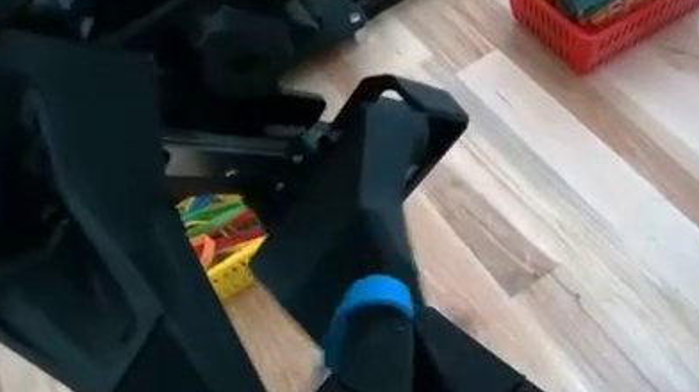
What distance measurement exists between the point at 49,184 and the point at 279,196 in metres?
0.066

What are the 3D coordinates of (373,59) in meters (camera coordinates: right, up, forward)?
(0.022, 0.120, 0.520)

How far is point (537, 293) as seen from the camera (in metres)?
0.382

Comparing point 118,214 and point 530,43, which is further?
point 530,43

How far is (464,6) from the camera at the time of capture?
1.752 ft

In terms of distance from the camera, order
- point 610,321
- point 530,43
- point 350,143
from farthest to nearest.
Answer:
point 530,43
point 610,321
point 350,143

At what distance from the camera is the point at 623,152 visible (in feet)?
1.395

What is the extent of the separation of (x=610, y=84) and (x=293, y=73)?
0.876ft

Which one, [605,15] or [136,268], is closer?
[136,268]

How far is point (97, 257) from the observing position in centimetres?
9.8

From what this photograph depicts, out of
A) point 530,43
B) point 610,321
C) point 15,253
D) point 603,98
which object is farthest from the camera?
point 530,43

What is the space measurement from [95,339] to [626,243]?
0.372 metres

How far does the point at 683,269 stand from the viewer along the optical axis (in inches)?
14.62

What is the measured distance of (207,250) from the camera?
0.401 meters

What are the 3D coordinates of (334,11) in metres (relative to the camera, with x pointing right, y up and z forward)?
(-0.013, 0.160, 0.516)

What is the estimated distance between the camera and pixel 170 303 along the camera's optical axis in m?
0.086

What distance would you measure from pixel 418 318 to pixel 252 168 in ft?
0.231

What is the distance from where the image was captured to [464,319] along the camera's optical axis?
38.2 centimetres

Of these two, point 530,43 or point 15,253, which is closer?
point 15,253

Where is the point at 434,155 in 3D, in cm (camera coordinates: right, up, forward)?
(2.8, 1.3, 19.1)

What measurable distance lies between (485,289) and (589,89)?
18.9cm

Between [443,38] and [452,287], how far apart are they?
23.6 centimetres

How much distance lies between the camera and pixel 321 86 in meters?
0.515
